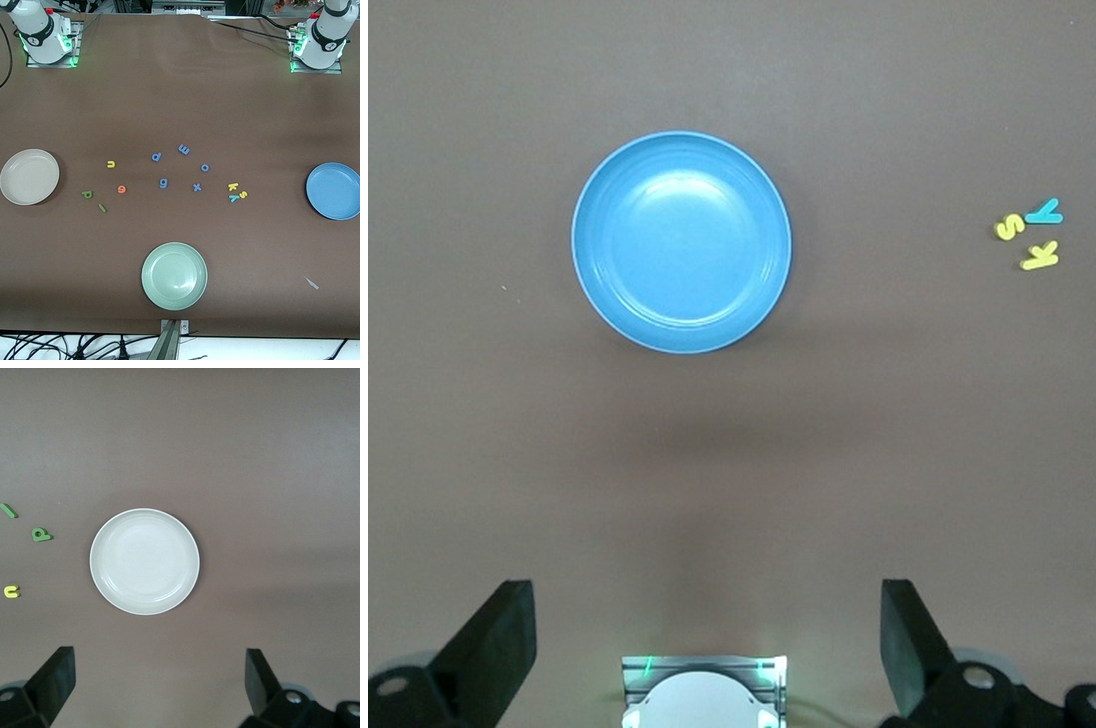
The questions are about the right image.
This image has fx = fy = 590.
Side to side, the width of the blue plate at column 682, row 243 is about 19.8 cm.
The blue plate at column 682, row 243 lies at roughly 54.5 cm from the camera.
